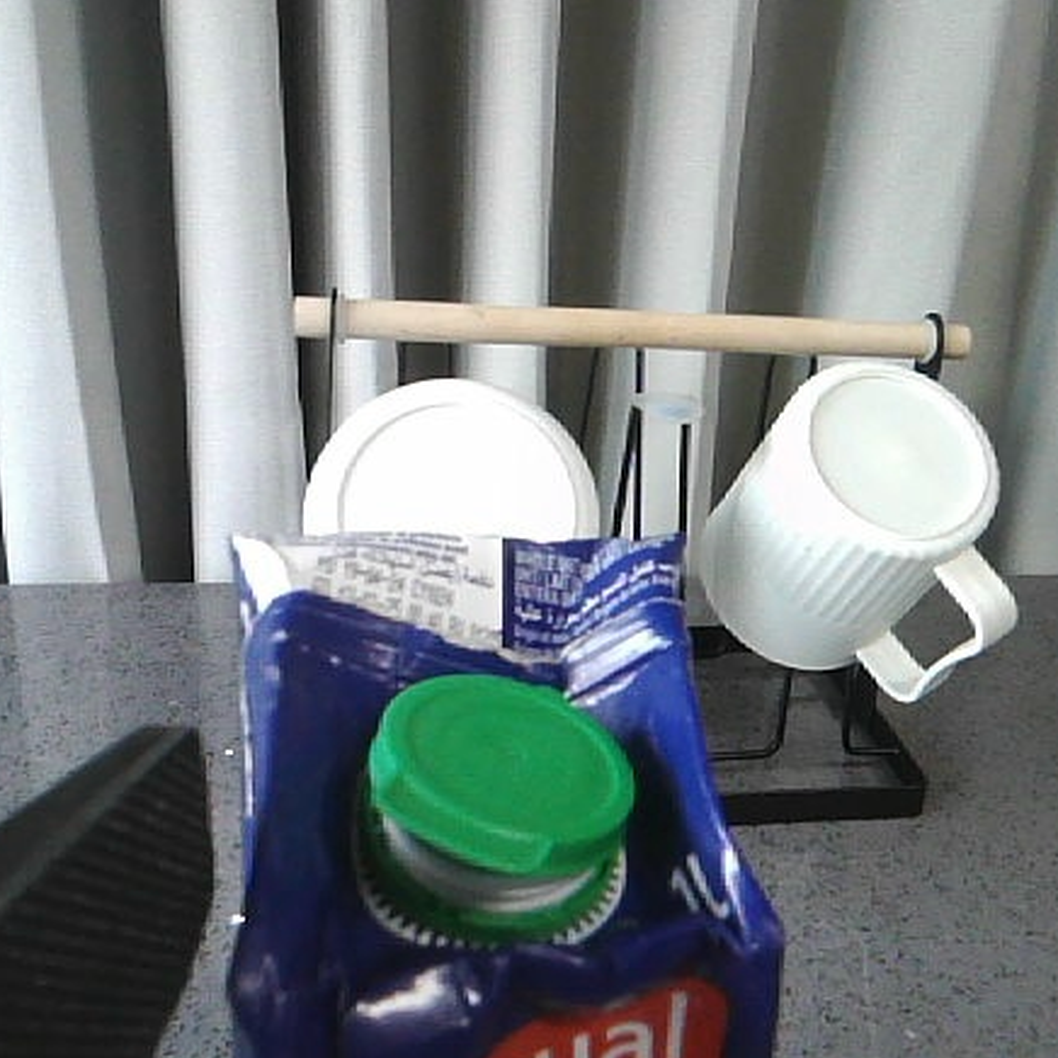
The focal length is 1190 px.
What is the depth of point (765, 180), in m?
0.607
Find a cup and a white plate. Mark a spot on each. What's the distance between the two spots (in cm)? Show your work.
Cup: at (857, 505), depth ≈ 37.5 cm
White plate: at (442, 454), depth ≈ 35.2 cm
Difference across the image ≈ 12.7 cm
Depth difference = 37.5 − 35.2 = 2.3 cm
Distance = √(difference across the image² + depth difference²) = √(12.7² + 2.3²) = 12.9 cm
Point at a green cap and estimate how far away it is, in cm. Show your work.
Pixel: (491, 770)
Edges: (373, 746), (631, 804)
Span in pixels = √((631 − 373)² + (804 − 746)²) = 264 px
Actual span ≈ 3.0 cm
Depth = focal length × actual span ÷ span in pixels = 1190 × 3.0 ÷ 264 = 13.5 cm
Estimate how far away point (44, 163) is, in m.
0.506
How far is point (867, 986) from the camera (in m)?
0.373
